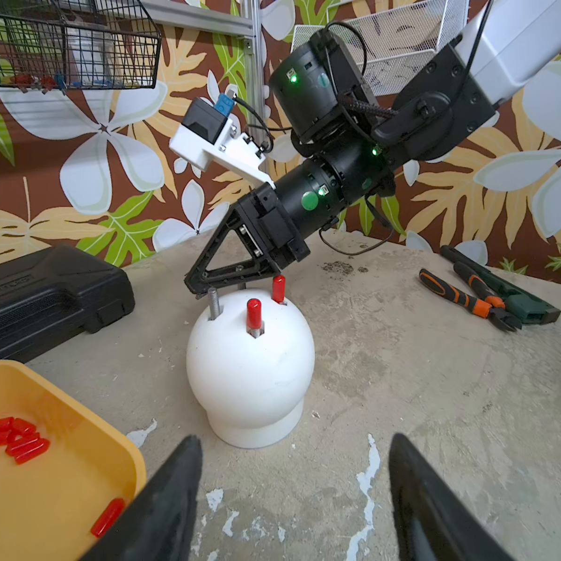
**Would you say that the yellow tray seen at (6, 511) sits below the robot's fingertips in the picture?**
yes

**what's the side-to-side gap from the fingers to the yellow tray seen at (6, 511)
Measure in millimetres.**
left by 223mm

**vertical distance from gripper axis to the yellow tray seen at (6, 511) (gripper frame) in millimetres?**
down by 172mm

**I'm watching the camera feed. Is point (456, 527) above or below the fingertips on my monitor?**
below

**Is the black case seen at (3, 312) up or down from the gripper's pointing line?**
down

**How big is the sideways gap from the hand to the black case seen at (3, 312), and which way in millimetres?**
left by 338mm

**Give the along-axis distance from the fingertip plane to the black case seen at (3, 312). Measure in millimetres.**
approx. 242mm

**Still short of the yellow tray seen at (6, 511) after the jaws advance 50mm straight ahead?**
yes

